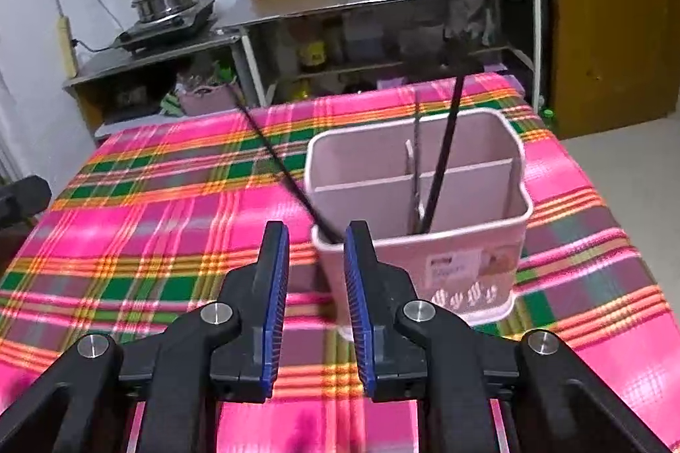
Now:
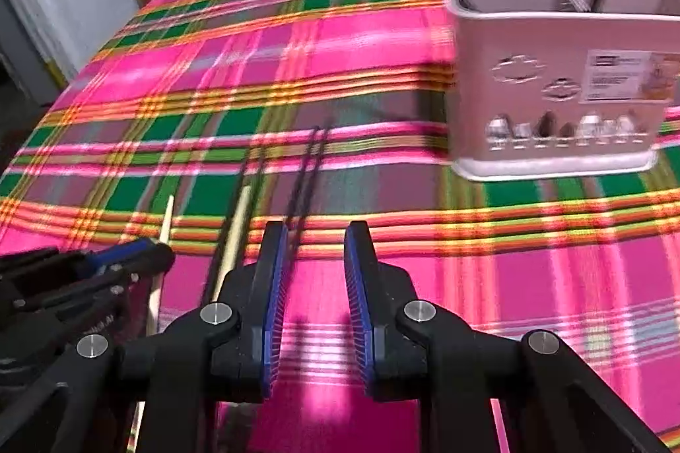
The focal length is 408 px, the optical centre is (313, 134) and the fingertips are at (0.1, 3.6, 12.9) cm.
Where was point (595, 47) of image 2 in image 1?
[431, 253]
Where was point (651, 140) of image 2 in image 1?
[503, 297]
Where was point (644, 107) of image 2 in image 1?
[488, 279]
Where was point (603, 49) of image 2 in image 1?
[439, 254]
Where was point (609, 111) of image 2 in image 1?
[455, 288]
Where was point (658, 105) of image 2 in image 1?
[502, 276]
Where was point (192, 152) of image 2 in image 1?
[142, 313]
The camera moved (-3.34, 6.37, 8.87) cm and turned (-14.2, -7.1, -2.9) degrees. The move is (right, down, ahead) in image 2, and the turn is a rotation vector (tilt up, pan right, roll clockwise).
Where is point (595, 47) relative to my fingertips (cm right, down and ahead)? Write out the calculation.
In image 1: (431, 253)
Lens distortion: too large to triangulate
Depth by eye ≈ 16.0 cm
Right of the camera ≈ 13.7 cm
Down from the camera ≈ -4.3 cm
From the fingertips = (right, down, depth) − fingertips = (13.7, -4.3, 16.0) − (0.1, 3.6, 12.9) = (13.6, -7.9, 3.1) cm
If I closed now, would that point be between the fingertips? no
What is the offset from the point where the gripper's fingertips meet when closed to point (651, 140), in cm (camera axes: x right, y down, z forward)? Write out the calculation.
In image 1: (503, 297)
Lens distortion: too large to triangulate
Depth by eye ≈ 19.0 cm
Right of the camera ≈ 21.3 cm
Down from the camera ≈ 0.4 cm
From the fingertips = (right, down, depth) − fingertips = (21.3, 0.4, 19.0) − (0.1, 3.6, 12.9) = (21.2, -3.2, 6.1) cm
If I closed now, would that point be between the fingertips? no
